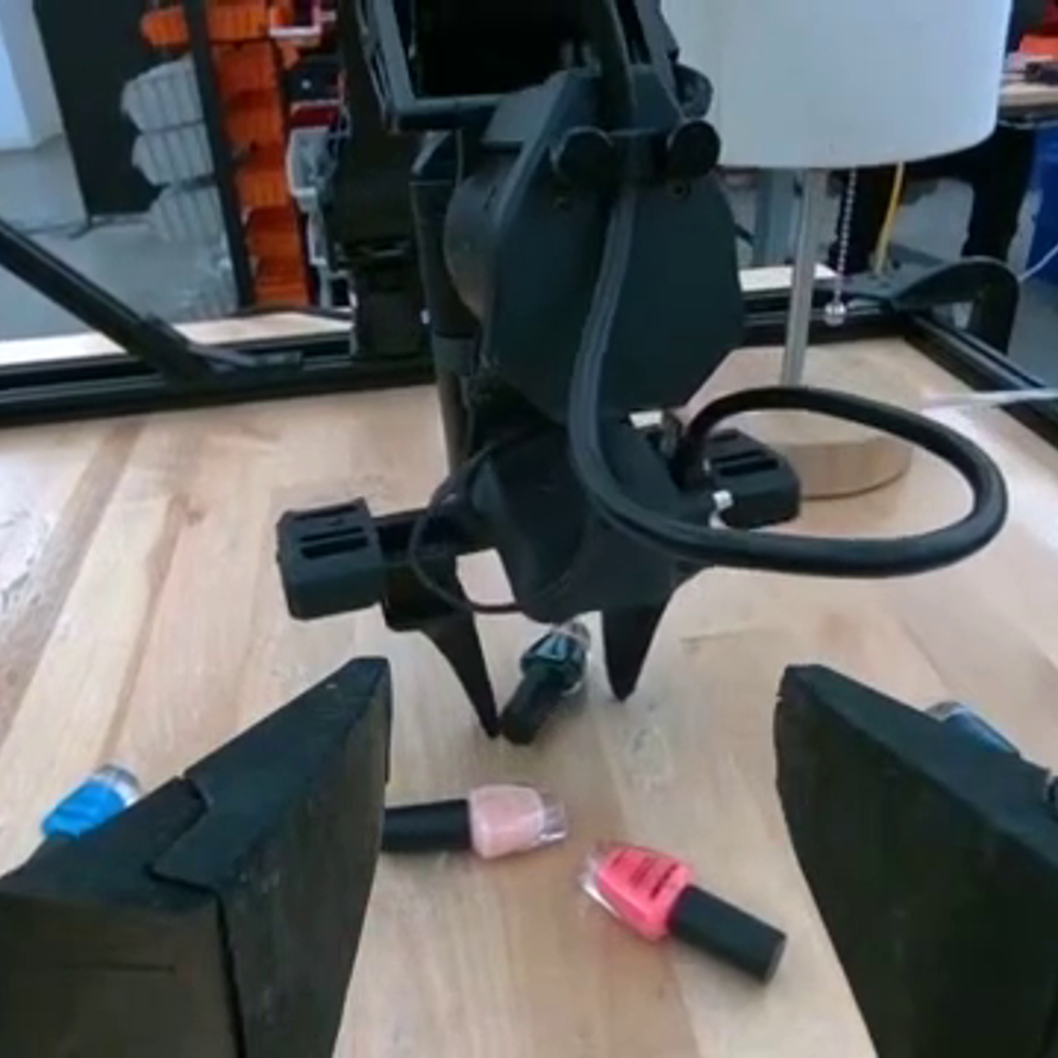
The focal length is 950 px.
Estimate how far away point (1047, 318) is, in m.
3.000
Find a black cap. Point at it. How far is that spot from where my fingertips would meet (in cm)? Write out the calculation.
Where the fingertips would meet: pixel (577, 695), depth ≈ 10.9 cm
Black cap: pixel (709, 924), depth ≈ 27.4 cm
Forward = object depth - fingertip depth = 27.4 - 10.9 = 16.5 cm
Right of the fingertips ≈ 5.5 cm
Down from the fingertips ≈ 9.5 cm
Distance = sqrt(forward^2 + right^2 + down^2) = sqrt(16.5^2 + 5.5^2 + 9.5^2) = 19.8 cm
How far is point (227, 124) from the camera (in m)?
2.536
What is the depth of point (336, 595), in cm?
30.0
